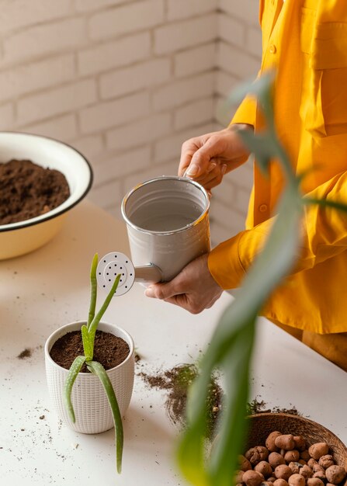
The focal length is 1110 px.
The camera is separated from the gray metal watering can at (159,232) by 1.50 metres.
Along the camera's viewing axis, the white textured ceramic pot at (90,385) is 1.48 metres out.
In the real scene, the aloe vera plant at (95,364) and the white textured ceramic pot at (90,385) are separated by 0.03 metres, point to point.
Of the point at (14,215) and the green succulent leaf at (113,407), nearest the camera position is the green succulent leaf at (113,407).
Of the aloe vera plant at (95,364) and the point at (241,361), the shallower in depth is the point at (241,361).
The range from the camera to the point at (165,272) is 1.58 metres.
The shirt cuff at (227,263) appears at a camera distance of 1.59 metres.
Straight-line distance, the gray metal watering can at (159,232) to the green succulent leaf at (113,407): 0.24 metres.
